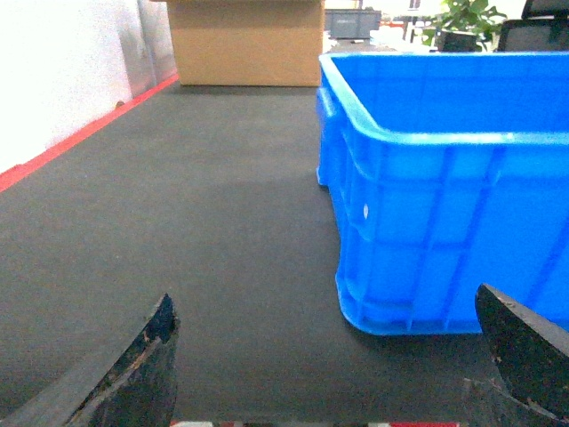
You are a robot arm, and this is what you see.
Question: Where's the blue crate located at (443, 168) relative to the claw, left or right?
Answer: right

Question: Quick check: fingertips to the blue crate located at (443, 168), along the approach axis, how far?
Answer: 12.5 cm

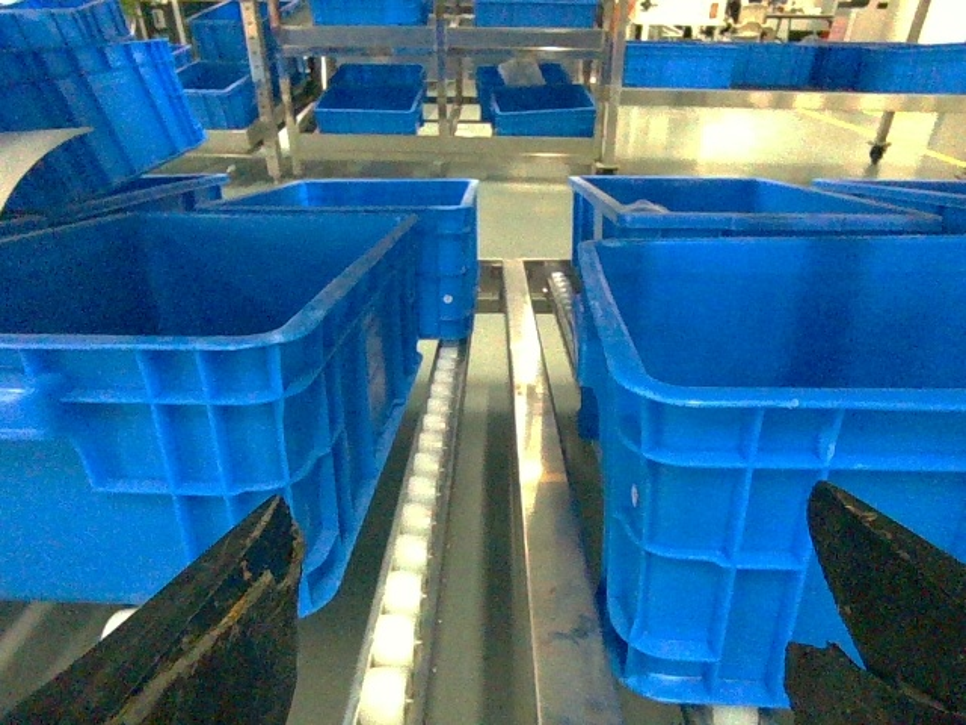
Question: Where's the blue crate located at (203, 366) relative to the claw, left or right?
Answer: left

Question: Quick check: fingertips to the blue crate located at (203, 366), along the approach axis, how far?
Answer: 15.3 cm

